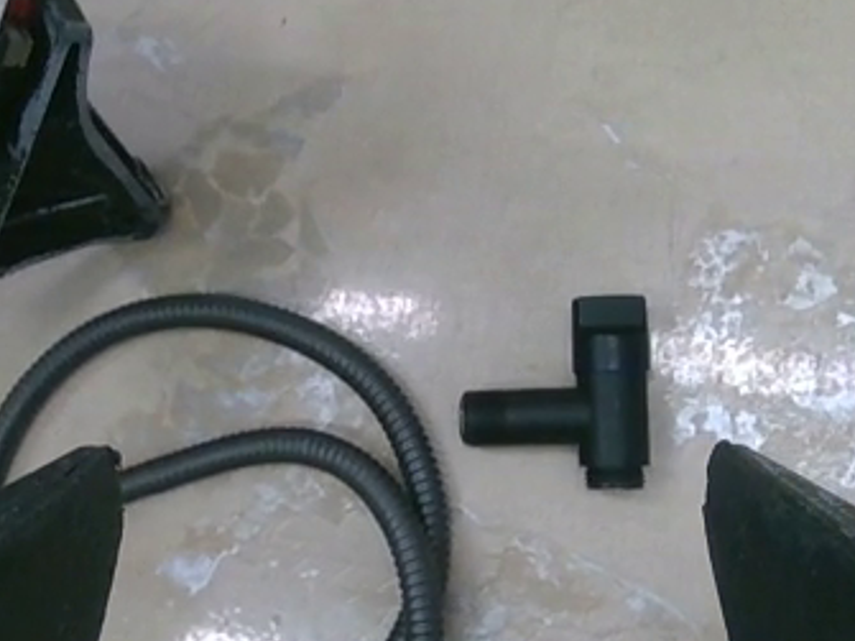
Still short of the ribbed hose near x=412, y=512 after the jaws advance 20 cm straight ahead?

No

